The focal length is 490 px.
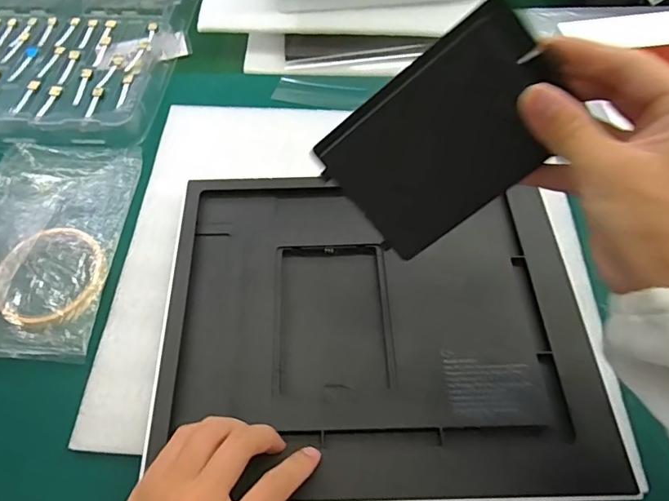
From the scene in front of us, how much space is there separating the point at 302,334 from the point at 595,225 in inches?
8.14

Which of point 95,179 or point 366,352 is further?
point 95,179

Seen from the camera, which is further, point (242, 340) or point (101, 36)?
point (101, 36)

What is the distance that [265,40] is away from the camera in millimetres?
552

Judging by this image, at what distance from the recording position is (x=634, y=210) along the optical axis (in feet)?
0.667

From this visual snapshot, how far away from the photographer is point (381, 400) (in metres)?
0.328

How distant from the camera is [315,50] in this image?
532mm

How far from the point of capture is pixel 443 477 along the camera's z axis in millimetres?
308

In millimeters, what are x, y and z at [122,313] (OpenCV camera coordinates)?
(-167, 50, 379)

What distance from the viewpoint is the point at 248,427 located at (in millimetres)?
285

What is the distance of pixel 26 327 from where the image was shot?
1.217ft

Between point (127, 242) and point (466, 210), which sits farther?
point (127, 242)

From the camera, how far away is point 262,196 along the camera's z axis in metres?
0.419

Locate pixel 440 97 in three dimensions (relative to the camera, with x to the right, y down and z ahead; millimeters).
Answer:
(54, -78, 249)

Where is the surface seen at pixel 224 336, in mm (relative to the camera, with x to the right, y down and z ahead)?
(-81, 62, 354)

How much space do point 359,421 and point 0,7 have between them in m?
0.673

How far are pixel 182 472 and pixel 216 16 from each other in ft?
1.503

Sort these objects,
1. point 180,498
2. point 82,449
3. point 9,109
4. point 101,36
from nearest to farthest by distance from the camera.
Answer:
point 180,498
point 82,449
point 9,109
point 101,36

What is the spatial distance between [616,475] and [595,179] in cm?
20.0

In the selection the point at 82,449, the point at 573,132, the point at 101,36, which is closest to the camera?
the point at 573,132

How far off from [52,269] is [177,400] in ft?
0.558

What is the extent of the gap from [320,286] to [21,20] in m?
0.538

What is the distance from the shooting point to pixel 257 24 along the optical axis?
20.75 inches
